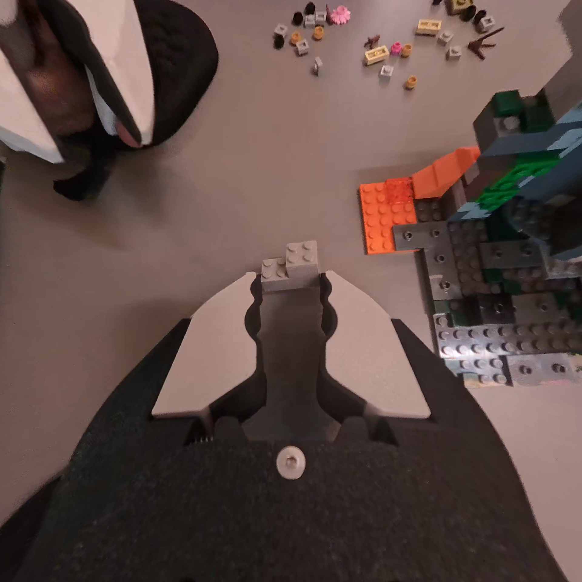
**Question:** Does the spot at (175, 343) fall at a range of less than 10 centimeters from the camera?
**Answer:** Yes.

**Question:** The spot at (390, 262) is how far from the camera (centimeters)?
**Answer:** 15.3 centimeters.

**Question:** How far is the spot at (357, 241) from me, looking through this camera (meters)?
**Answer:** 0.158 meters.

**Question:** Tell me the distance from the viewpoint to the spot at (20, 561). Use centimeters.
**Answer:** 11.9 centimeters.

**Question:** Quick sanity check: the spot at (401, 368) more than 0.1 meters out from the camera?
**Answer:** No.

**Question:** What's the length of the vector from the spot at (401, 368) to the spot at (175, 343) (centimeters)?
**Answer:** 7.3 centimeters.

